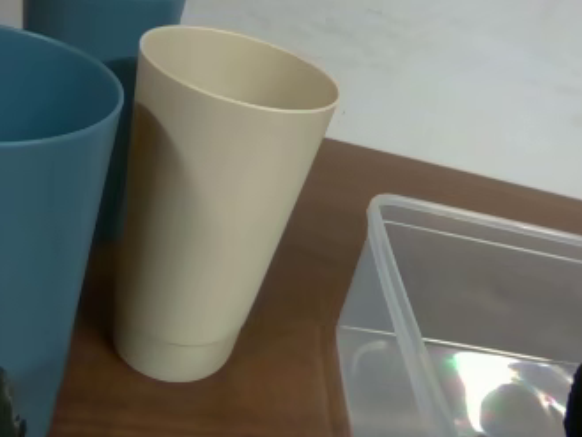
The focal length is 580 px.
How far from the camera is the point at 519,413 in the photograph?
362mm

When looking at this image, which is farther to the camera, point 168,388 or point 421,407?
point 168,388

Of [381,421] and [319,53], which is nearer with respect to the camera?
[381,421]

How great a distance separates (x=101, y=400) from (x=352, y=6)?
43.9 centimetres

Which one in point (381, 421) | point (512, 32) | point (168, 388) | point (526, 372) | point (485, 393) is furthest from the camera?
point (512, 32)

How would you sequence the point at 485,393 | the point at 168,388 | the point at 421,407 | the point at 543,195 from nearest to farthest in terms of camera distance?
1. the point at 421,407
2. the point at 168,388
3. the point at 485,393
4. the point at 543,195

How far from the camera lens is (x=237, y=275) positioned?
268 millimetres

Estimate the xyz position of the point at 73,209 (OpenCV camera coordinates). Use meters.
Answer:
(-0.066, -0.003, 0.174)

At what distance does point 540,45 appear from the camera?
595 millimetres

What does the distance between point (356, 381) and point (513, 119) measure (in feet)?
1.434

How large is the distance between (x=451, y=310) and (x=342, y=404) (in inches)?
4.02

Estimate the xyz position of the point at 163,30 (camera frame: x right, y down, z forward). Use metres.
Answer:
(-0.055, -0.082, 0.248)

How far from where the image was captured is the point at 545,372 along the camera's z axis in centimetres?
40.0

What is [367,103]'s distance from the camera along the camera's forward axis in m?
0.626

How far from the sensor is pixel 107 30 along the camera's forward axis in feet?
0.959

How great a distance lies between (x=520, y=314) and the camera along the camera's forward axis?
385mm

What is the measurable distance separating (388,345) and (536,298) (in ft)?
0.528

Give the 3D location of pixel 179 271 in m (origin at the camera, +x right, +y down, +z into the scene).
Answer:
(-0.050, 0.024, 0.262)

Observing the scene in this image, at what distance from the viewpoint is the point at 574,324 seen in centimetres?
39.4

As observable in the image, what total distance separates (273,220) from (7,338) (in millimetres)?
113

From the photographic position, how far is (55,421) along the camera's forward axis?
0.272 meters

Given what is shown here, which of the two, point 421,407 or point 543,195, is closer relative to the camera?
point 421,407

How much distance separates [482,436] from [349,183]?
276mm
